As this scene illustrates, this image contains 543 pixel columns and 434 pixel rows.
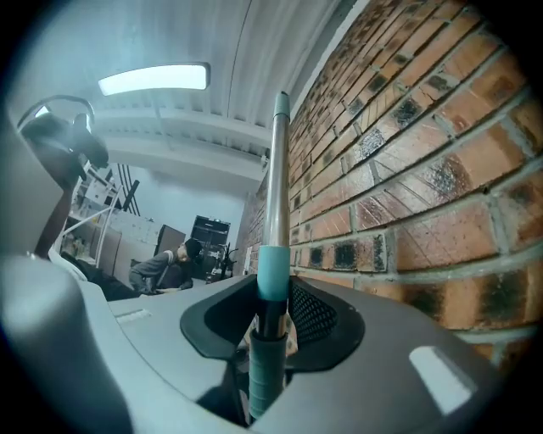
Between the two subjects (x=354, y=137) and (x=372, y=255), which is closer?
(x=372, y=255)

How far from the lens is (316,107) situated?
42.2 centimetres

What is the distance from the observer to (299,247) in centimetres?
34.6

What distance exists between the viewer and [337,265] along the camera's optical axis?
0.659ft

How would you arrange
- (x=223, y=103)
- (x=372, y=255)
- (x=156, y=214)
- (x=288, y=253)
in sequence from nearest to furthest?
(x=288, y=253) < (x=372, y=255) < (x=223, y=103) < (x=156, y=214)

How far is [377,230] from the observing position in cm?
14.7

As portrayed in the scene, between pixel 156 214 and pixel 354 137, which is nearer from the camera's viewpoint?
pixel 354 137

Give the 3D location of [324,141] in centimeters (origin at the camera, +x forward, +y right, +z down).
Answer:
(32.6, 15.0, -21.5)

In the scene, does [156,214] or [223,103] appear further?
[156,214]

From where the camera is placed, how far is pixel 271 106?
105.8 centimetres

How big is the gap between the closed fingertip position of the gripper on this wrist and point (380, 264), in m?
0.147

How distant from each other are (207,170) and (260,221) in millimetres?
1119

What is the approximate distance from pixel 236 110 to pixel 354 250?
1.606 m

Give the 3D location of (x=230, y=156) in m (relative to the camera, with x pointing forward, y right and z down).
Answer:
(1.576, -0.568, -0.787)

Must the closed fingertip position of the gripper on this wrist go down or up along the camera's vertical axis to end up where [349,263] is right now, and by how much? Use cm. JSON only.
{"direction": "down", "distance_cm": 2.3}

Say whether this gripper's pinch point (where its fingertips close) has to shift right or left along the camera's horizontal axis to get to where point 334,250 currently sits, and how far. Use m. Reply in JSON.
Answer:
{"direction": "right", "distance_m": 0.121}

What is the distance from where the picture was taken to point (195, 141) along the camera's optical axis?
4.895 feet

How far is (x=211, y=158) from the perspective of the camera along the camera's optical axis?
58.97 inches

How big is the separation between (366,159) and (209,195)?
16.449 ft

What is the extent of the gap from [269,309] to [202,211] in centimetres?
487.8

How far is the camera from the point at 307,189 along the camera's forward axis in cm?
37.5

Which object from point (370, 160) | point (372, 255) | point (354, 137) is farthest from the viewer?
point (354, 137)

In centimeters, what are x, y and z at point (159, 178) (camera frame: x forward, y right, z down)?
(389.0, -440.5, -142.3)

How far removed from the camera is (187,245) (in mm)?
1033

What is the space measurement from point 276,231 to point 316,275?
0.205m

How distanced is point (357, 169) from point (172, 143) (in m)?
2.183

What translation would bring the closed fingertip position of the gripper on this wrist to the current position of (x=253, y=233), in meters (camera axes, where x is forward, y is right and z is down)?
(1.094, -0.180, 0.123)
